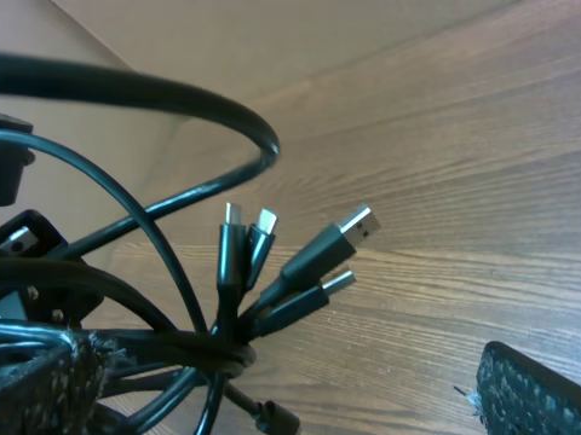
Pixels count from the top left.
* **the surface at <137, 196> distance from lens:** 41.5 inches
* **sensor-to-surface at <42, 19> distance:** 34.8 inches
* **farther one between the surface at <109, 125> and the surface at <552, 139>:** the surface at <109, 125>
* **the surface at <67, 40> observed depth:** 36.3 inches
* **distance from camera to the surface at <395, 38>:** 25.6 inches
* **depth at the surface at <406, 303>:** 16.5 inches
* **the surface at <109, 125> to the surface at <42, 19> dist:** 10.3 inches
